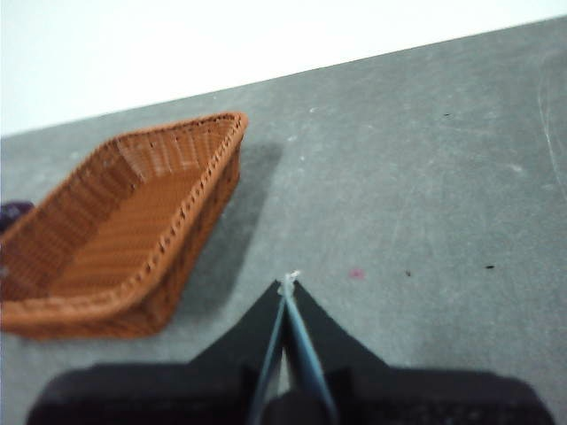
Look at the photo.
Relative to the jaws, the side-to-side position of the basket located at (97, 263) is eighteen centimetres to the left.
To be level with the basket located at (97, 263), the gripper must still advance twenty-two centimetres.
